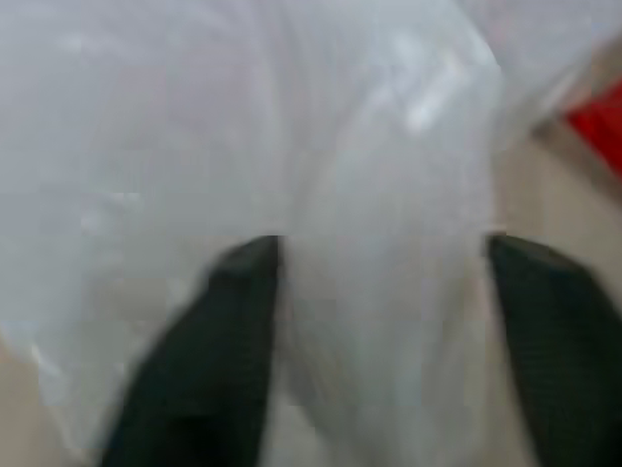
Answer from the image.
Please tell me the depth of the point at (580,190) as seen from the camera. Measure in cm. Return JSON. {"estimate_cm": 14.2}
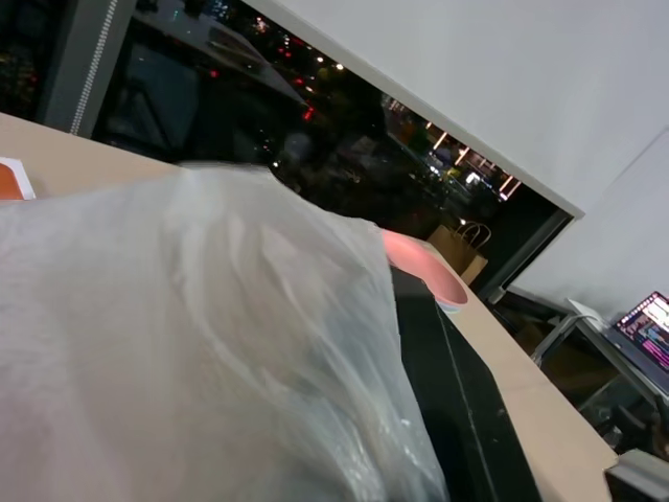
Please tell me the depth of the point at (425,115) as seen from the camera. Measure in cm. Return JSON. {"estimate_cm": 93.9}
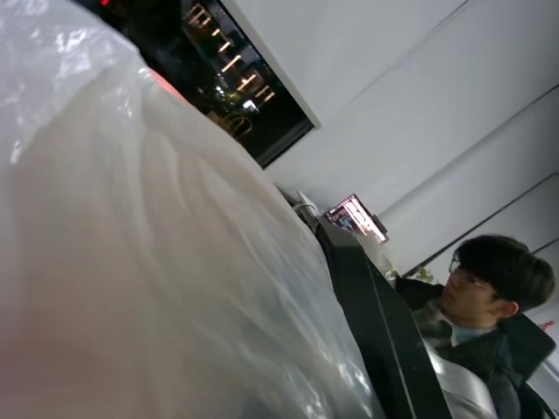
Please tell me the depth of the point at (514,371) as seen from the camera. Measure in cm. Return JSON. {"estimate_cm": 92.9}
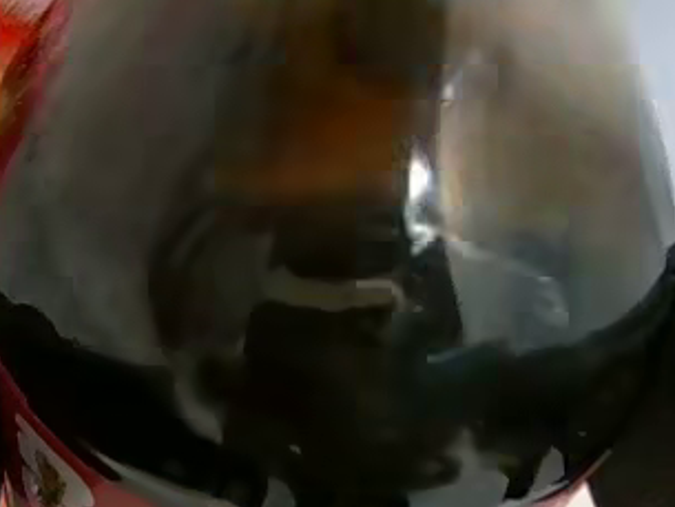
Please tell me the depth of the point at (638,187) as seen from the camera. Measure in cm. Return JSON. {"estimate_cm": 7.1}
